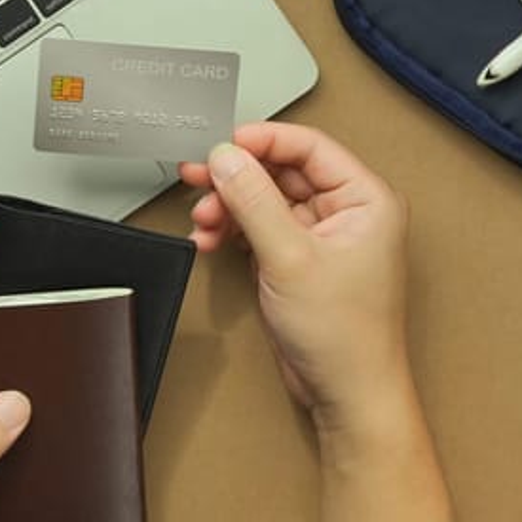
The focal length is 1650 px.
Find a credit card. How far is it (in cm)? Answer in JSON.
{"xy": [133, 99], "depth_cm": 72.4}
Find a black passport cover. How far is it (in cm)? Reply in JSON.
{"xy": [82, 264], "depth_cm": 70.2}
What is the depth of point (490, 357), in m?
0.770
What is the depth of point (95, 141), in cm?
72.4
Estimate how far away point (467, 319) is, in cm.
77.0
